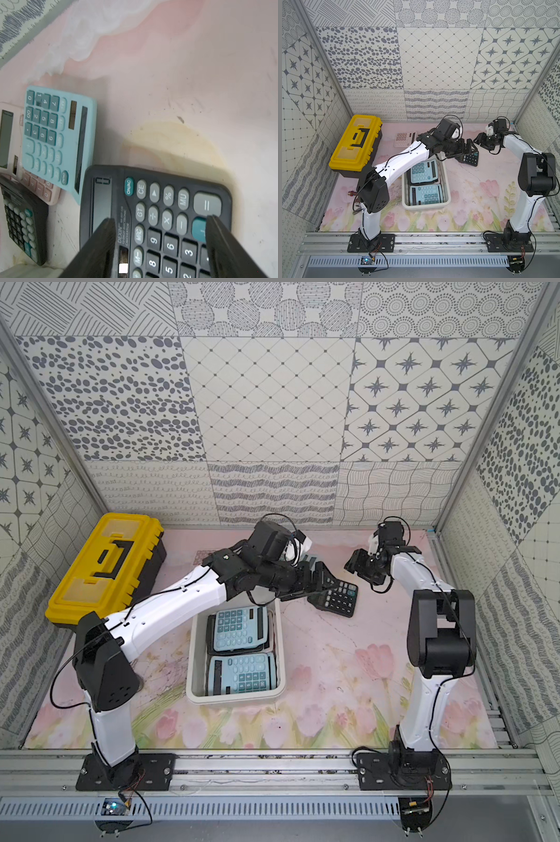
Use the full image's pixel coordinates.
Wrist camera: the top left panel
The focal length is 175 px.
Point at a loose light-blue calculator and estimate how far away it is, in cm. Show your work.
Position in the image: (58, 139)
Endpoints: (53, 183), (62, 91)
Size in pixels = √((62 - 53)² + (183 - 91)²) = 92 px
Physical size ≈ 11.5 cm
Depth = focal length × physical size / size in pixels = 175 × 11.5 / 92 = 21.9 cm
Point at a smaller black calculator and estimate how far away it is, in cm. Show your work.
Position in the image: (25, 225)
Endpoints: (17, 183), (42, 264)
Size in pixels = √((42 - 17)² + (264 - 183)²) = 85 px
Physical size ≈ 13.9 cm
Depth = focal length × physical size / size in pixels = 175 × 13.9 / 85 = 28.6 cm
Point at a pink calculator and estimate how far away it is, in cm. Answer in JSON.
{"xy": [4, 136], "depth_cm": 29.3}
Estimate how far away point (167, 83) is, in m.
0.177
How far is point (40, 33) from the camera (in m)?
0.293
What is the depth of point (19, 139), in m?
0.286
